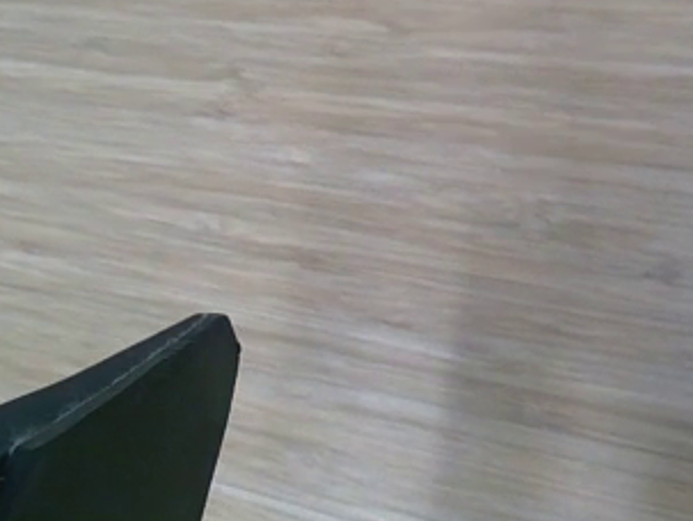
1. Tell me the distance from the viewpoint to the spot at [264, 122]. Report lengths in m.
Roughly 0.270 m
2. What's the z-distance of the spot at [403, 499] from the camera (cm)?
Roughly 23.3 cm
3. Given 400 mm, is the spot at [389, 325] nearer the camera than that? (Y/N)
Y
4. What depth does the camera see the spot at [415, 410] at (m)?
Roughly 0.234 m
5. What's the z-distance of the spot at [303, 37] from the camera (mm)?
Roughly 268 mm
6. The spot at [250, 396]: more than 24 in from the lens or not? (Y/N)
N
